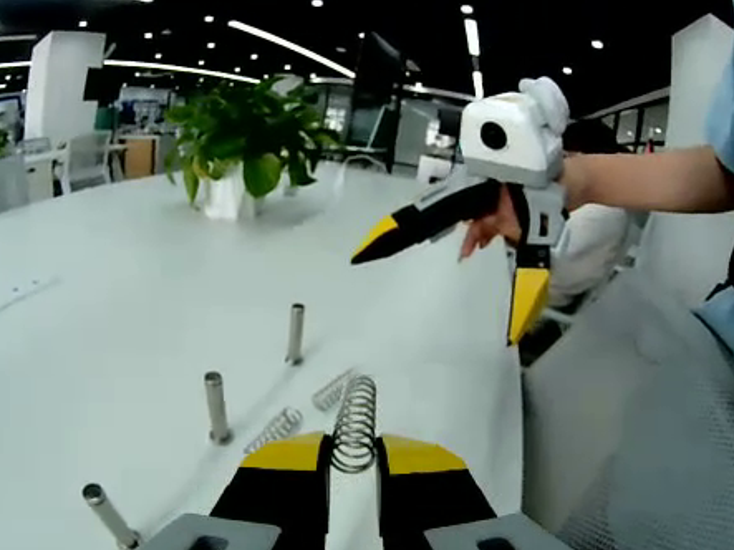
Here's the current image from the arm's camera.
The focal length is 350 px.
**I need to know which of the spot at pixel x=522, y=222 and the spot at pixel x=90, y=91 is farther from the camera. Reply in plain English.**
As for the spot at pixel x=522, y=222 and the spot at pixel x=90, y=91, the farther away is the spot at pixel x=90, y=91.

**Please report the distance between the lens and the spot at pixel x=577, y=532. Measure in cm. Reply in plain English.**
From where the picture was taken, the spot at pixel x=577, y=532 is about 15.9 centimeters away.

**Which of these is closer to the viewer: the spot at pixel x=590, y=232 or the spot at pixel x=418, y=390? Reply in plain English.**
Checking the spot at pixel x=590, y=232 against the spot at pixel x=418, y=390, the one with less depth is the spot at pixel x=418, y=390.

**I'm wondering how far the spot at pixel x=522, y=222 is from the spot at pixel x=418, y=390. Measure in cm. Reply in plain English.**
The segment joining the spot at pixel x=418, y=390 and the spot at pixel x=522, y=222 has a length of 17.2 centimeters.

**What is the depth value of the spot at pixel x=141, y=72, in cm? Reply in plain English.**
From the viewpoint of this photo, the spot at pixel x=141, y=72 is 437.2 centimeters away.

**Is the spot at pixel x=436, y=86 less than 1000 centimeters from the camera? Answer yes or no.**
Yes.

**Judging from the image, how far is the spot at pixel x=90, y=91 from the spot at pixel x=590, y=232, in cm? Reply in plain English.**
The spot at pixel x=90, y=91 and the spot at pixel x=590, y=232 are 405.1 centimeters apart.

